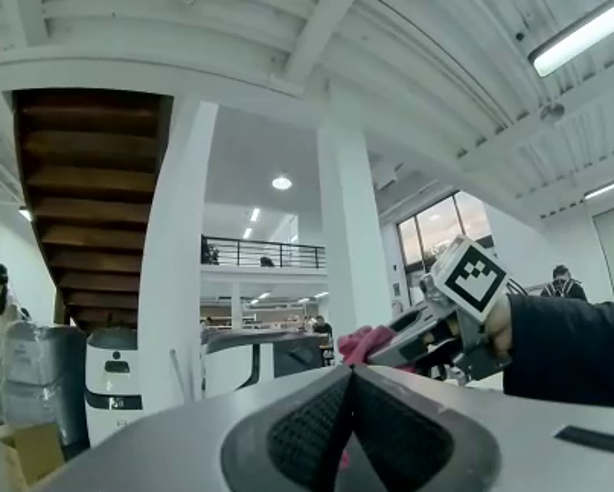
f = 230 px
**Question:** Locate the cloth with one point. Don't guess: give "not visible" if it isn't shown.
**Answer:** (366, 345)

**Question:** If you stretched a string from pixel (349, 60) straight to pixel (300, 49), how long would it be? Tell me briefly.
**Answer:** Around 39.2 centimeters.

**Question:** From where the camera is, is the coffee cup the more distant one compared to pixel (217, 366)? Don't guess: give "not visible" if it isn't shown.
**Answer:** not visible

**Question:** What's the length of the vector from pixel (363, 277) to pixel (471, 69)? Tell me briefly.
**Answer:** Estimated: 167.7 centimeters.

